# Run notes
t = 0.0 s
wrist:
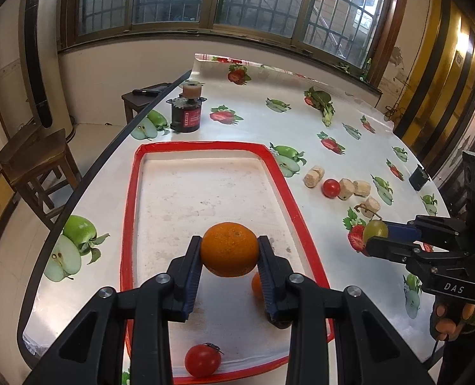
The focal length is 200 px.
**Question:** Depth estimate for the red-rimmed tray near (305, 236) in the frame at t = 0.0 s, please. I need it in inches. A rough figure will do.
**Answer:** 9

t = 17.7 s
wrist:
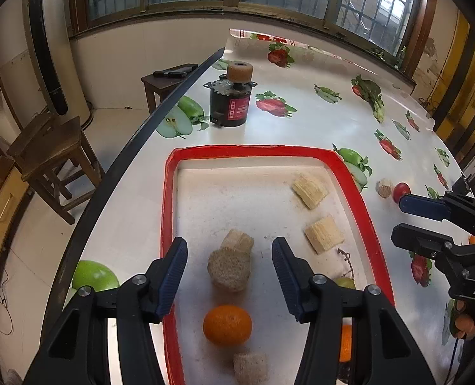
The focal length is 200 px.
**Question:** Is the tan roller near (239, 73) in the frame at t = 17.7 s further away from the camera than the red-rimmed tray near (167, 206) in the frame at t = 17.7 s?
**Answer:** yes

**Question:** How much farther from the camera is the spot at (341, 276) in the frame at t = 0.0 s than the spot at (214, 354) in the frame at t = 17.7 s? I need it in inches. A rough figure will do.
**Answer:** 4

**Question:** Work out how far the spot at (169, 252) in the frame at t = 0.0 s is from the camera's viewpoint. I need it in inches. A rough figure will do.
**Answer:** 8

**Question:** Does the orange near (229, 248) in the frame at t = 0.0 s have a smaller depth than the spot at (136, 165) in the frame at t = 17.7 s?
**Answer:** yes

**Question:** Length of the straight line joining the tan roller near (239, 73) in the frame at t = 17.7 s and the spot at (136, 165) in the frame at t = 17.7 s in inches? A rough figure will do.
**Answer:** 7

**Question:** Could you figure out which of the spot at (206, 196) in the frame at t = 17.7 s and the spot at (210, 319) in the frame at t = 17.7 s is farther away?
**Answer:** spot at (206, 196) in the frame at t = 17.7 s

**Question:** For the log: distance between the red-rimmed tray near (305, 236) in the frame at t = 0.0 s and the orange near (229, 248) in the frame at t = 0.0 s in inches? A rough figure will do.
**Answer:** 6

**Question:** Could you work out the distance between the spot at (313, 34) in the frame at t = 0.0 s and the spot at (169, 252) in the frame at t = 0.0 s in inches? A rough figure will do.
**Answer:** 64

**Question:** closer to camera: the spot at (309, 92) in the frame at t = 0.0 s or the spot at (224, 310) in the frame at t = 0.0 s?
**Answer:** spot at (224, 310) in the frame at t = 0.0 s

